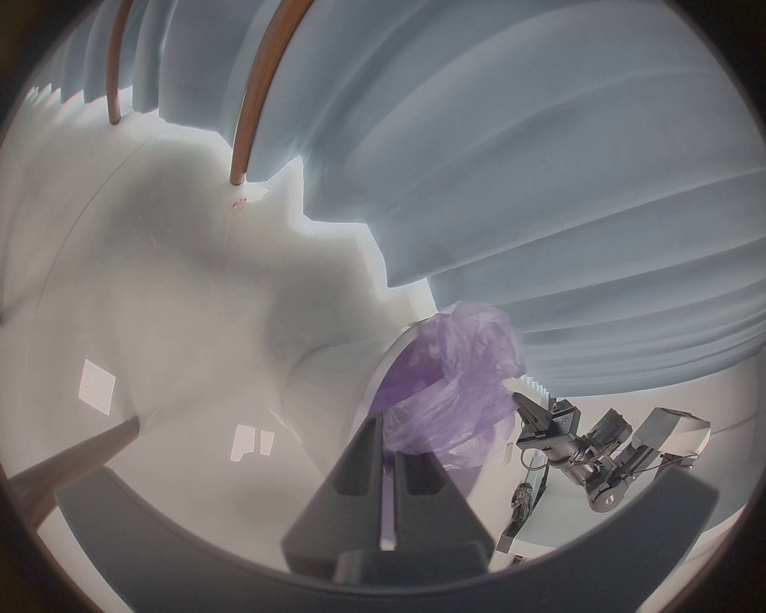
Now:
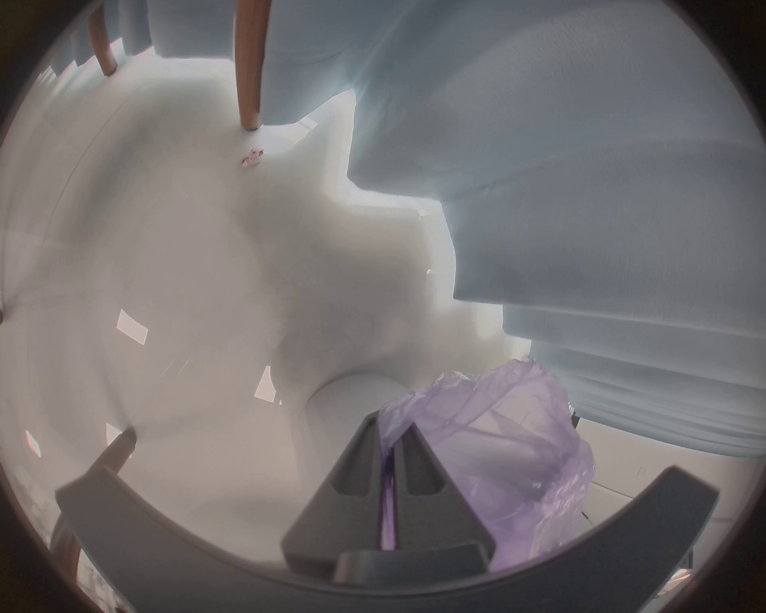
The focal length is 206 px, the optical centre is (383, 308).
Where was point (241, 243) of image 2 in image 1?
[236, 258]
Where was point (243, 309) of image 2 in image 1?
[239, 303]
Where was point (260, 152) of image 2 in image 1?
[244, 199]
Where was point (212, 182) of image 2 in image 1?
[214, 218]
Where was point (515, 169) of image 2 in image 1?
[405, 192]
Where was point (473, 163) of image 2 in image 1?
[378, 193]
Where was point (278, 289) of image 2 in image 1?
[264, 289]
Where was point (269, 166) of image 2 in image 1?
[251, 209]
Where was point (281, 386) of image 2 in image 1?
[269, 363]
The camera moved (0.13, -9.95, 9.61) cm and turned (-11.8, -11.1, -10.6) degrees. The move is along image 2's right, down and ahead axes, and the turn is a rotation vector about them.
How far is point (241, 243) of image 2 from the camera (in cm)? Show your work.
Same point in image 1: (236, 258)
Lens distortion: too large to triangulate
Depth by eye ≈ 18.4 cm
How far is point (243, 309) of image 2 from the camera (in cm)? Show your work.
Same point in image 1: (239, 303)
Lens distortion: too large to triangulate
Depth by eye ≈ 19.2 cm
